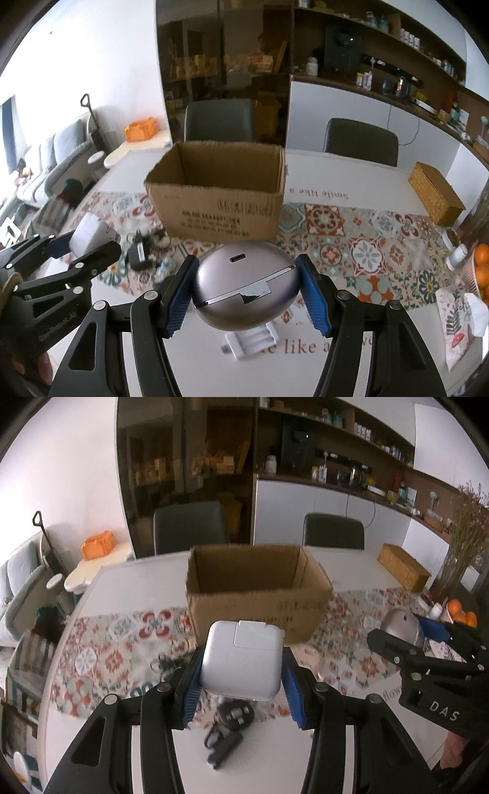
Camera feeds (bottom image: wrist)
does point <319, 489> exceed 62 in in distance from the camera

no

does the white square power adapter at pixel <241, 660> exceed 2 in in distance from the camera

yes

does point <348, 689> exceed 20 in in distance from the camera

no

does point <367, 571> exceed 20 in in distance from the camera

yes

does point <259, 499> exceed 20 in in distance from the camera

yes

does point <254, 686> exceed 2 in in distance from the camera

yes

